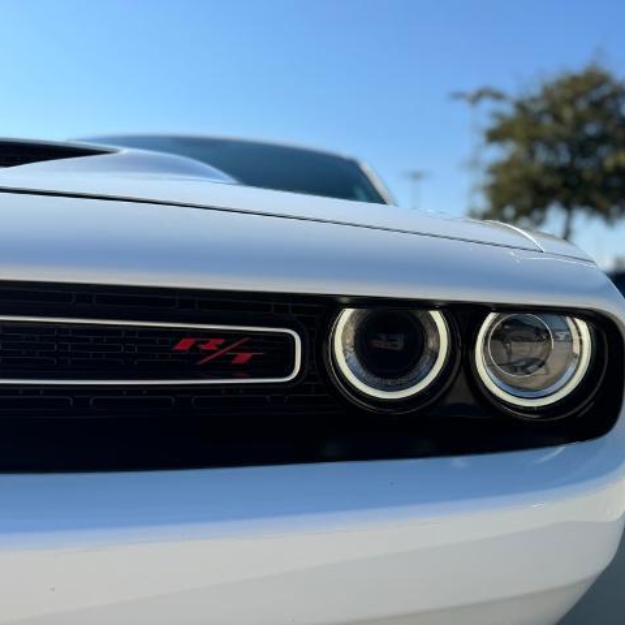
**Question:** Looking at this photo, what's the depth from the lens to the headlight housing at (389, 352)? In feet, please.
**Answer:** Roughly 5.0 feet from the viewpoint.

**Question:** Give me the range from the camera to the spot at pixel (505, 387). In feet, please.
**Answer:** Roughly 5.1 feet from the viewpoint.

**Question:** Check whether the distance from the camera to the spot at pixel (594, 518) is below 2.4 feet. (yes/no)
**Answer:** No.

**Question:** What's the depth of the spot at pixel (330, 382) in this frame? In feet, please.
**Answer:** Around 5.0 feet.

